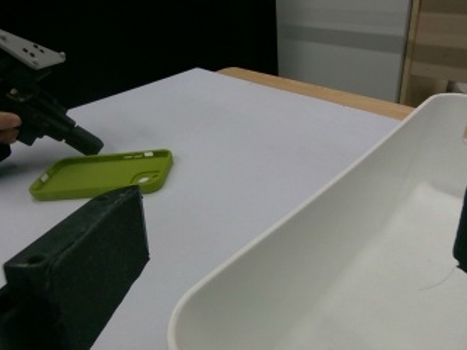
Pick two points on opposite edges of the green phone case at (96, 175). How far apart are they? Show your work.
Real size: about 16.0 cm
Edge pixels: (34, 181), (168, 170)
Apparent size = sqrt((168 - 34)^2 + (181 - 170)^2) = 134 px
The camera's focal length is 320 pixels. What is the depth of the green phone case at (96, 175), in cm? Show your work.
Distance from the camera = focal length * real size / apparent size = 320 * 16.0 / 134 = 38.2 cm
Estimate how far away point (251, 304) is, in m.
0.157
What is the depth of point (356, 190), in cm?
20.4
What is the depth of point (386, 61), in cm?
147.4
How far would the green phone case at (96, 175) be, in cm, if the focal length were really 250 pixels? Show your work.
Distance from the camera = focal length * real size / apparent size = 250 * 16.0 / 134 = 29.9 cm
